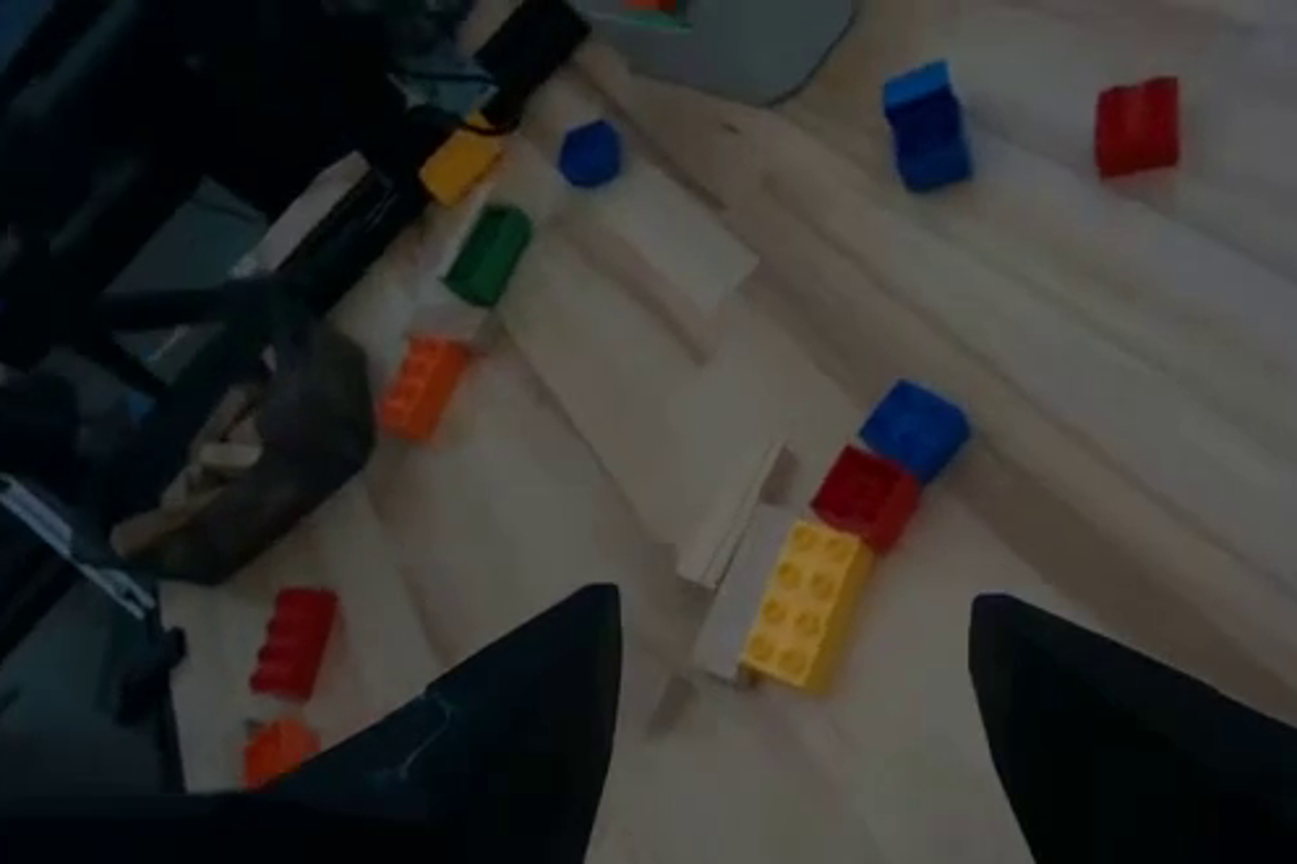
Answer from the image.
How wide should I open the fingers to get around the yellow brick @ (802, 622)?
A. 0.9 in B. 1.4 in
B.
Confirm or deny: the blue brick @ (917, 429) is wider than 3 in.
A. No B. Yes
A.
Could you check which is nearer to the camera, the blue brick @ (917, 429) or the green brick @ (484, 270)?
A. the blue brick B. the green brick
A.
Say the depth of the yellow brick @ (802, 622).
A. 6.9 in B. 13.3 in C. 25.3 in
B.
